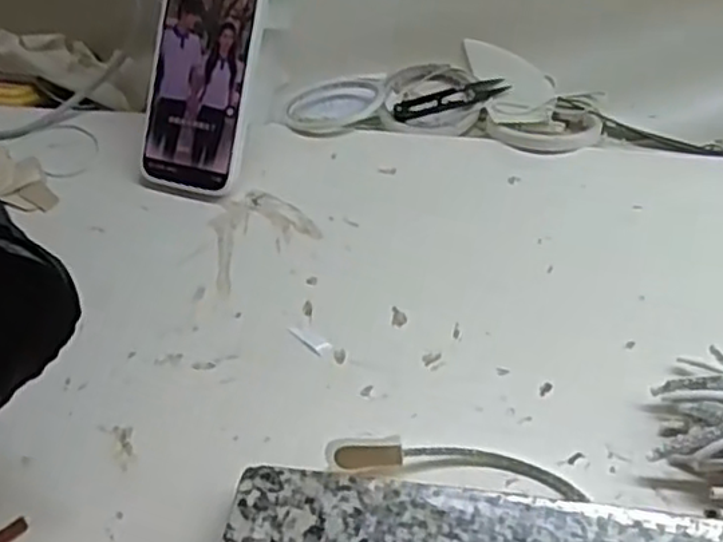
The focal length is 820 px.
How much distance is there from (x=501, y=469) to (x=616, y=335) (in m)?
0.123

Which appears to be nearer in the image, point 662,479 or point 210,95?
point 662,479

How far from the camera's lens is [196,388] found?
0.516m

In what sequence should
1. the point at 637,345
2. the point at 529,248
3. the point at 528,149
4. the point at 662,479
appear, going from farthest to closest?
the point at 528,149 → the point at 529,248 → the point at 637,345 → the point at 662,479

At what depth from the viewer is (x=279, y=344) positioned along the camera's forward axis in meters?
0.535

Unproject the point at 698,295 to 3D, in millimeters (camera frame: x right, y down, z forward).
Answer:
(220, 16, 534)

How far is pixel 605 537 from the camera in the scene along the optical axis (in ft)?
1.328

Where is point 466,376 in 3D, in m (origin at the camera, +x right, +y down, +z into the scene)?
(0.064, 0.065, 0.505)

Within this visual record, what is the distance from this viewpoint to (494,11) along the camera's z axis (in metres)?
0.706

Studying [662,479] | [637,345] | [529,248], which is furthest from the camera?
[529,248]

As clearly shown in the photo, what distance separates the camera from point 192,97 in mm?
627

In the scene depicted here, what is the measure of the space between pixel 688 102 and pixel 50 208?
20.67 inches

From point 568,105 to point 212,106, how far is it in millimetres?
299

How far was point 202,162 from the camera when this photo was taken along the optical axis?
0.627 metres

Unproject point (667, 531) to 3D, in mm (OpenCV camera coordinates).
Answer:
(149, 127, 404)

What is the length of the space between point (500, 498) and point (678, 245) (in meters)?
0.241

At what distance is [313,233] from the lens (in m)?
0.600

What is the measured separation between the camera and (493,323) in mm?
531

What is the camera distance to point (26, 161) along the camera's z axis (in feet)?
2.220

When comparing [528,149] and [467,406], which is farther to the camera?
[528,149]

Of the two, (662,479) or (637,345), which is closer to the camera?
(662,479)

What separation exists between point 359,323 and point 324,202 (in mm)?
119

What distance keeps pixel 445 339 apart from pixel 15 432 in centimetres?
26.7
